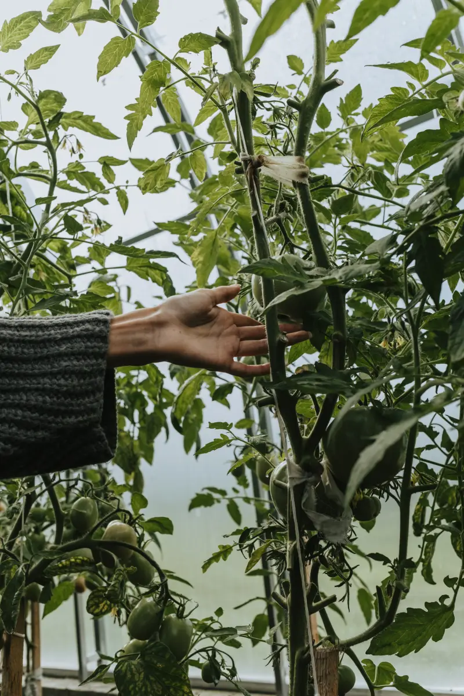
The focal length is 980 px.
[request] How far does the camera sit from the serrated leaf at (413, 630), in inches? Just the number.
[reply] 44.7
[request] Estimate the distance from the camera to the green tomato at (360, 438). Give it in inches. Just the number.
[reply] 43.0
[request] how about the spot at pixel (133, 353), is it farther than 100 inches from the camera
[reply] nope
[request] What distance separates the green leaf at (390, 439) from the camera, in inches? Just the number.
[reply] 32.5
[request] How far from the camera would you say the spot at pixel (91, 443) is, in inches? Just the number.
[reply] 49.8
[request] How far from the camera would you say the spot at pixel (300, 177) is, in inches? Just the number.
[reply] 44.3
